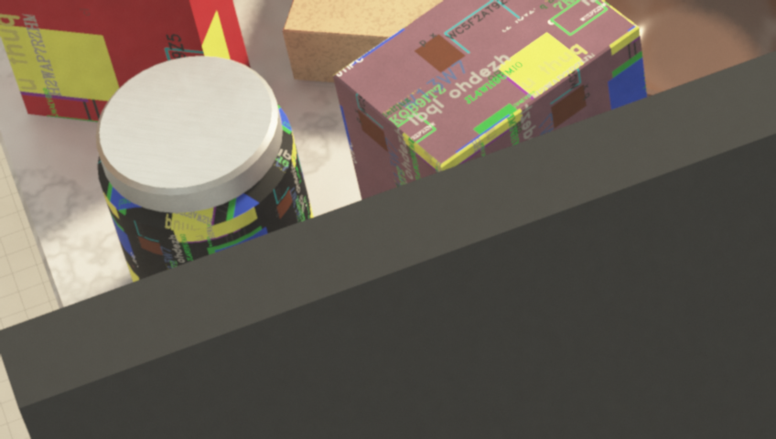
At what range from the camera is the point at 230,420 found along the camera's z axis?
580mm

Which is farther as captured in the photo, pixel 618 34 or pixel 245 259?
pixel 618 34

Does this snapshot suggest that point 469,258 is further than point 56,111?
No

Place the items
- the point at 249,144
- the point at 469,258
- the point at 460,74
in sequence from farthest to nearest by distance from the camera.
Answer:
the point at 249,144
the point at 460,74
the point at 469,258

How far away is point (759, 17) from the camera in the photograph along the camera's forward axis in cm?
133.3

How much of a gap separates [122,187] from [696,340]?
0.597 metres

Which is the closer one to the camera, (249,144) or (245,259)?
(245,259)

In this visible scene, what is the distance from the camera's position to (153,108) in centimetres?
120.1

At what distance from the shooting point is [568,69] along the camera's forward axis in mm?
1103

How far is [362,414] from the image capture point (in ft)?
1.946

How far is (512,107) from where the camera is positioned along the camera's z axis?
1094 millimetres

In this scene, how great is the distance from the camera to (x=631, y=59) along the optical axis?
1.121m

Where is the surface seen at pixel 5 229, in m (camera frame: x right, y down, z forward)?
(-0.331, 0.008, 2.555)

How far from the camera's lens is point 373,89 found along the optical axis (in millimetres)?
1110

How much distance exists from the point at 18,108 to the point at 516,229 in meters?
0.829

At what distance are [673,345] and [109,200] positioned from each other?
2.013ft

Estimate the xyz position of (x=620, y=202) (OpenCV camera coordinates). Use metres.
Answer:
(0.045, -0.003, 0.573)

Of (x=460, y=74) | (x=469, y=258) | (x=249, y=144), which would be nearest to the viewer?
(x=469, y=258)

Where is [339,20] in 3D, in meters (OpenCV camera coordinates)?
(-0.022, -0.090, 1.329)

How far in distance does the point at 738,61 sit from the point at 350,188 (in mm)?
182

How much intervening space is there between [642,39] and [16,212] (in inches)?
51.47

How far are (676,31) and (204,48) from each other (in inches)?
8.46

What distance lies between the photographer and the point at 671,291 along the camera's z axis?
0.598m
